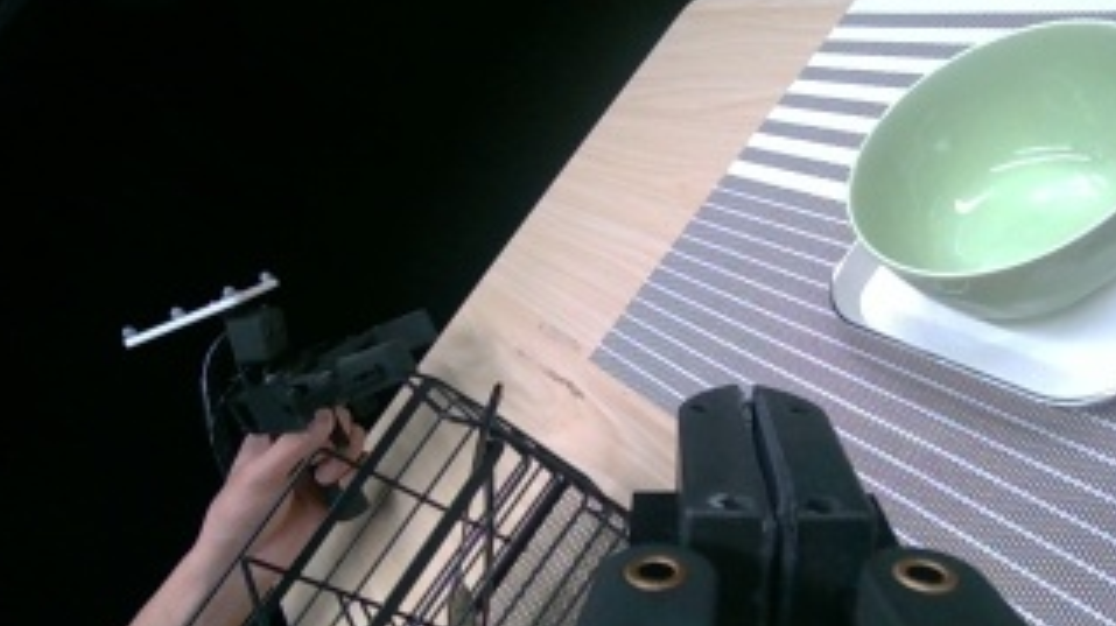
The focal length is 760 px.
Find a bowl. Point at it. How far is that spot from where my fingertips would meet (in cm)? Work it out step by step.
Where the fingertips would meet: at (726, 450), depth ≈ 11.2 cm
Bowl: at (1016, 162), depth ≈ 33.2 cm
Ahead = object depth - fingertip depth = 33.2 - 11.2 = 22.0 cm
Right of the fingertips ≈ 14.5 cm
Down from the fingertips ≈ -11.0 cm
Straight-line distance = √(ahead² + right² + down²) = √(22.0² + 14.5² + (-11.0)²) = 28.6 cm
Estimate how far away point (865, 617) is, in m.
0.07
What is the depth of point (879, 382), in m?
0.35
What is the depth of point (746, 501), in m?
0.08
